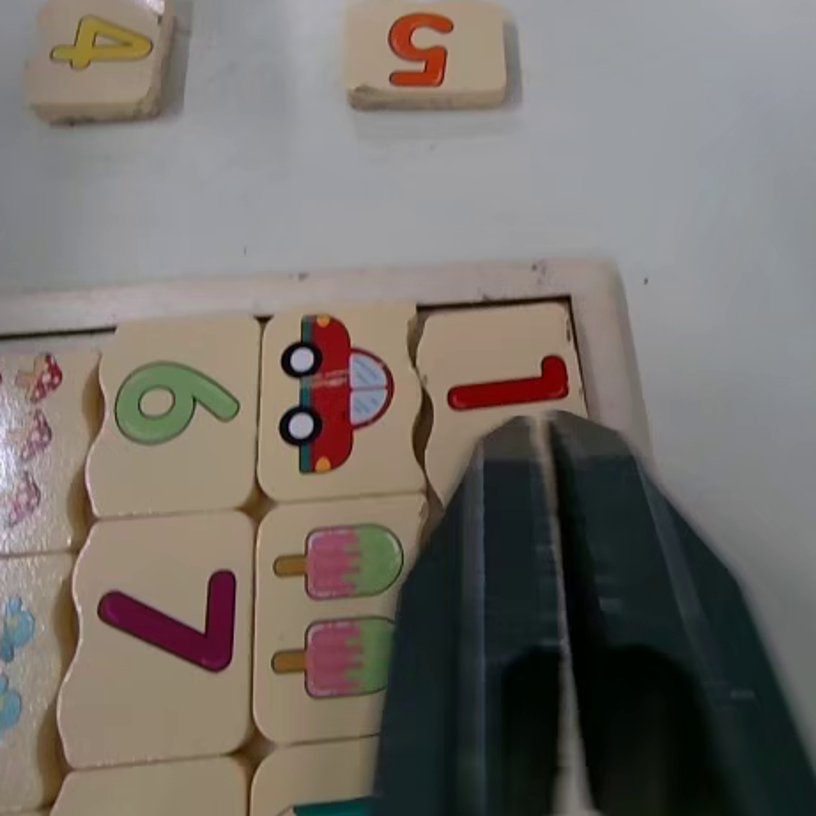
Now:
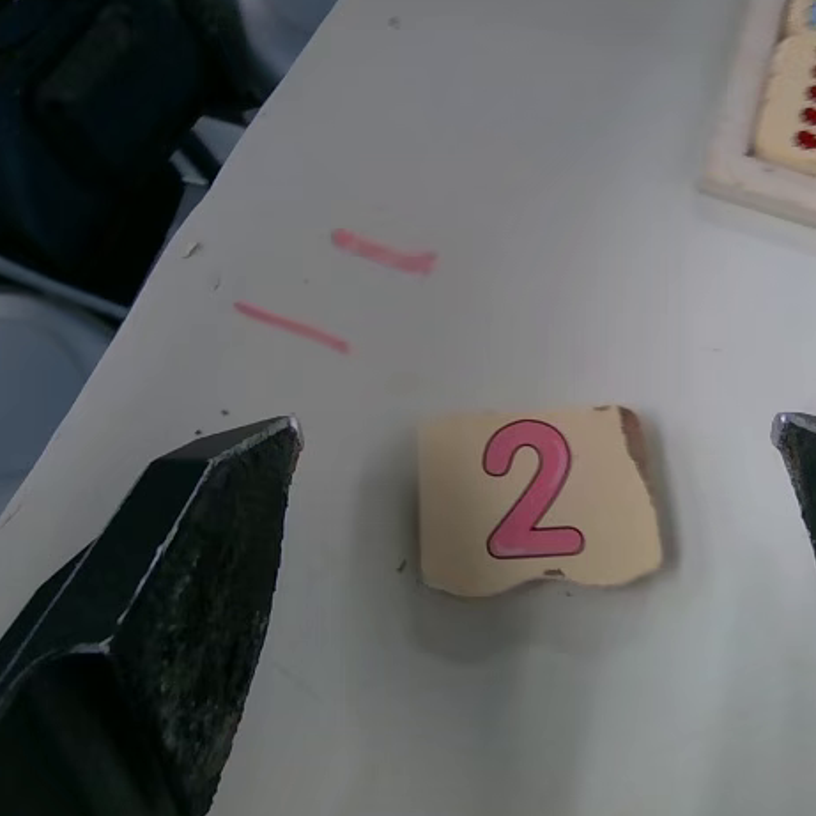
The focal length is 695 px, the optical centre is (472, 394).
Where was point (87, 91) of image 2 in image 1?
out of view
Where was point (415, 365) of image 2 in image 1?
out of view
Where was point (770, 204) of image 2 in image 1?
out of view
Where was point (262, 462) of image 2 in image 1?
on the gripper
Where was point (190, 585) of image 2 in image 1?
on the gripper
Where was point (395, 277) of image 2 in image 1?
out of view
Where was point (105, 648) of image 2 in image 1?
out of view
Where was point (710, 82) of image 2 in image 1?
out of view
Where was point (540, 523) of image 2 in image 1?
out of view
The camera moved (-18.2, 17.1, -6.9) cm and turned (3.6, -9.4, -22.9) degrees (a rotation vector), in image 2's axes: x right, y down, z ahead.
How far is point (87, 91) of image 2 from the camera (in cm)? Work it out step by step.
Same point in image 1: out of view, so can't triangulate
Depth by eye: about 26.4 cm
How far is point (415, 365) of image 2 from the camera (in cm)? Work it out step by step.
Same point in image 1: out of view, so can't triangulate
Depth by eye: about 11.9 cm
